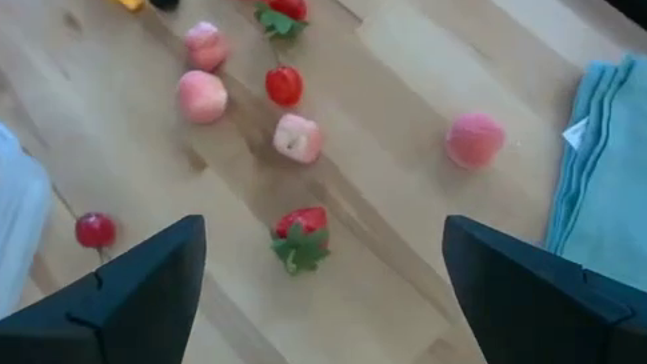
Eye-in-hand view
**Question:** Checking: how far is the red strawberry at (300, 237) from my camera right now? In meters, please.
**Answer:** 0.244 m

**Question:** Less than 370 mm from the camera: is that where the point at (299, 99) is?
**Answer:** yep

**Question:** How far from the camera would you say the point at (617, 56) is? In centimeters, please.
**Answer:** 29.3 cm

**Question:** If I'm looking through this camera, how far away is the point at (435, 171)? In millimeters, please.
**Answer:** 280 mm

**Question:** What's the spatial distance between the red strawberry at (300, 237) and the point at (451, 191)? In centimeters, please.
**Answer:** 10.1 cm

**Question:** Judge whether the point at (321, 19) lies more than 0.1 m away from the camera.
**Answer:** yep

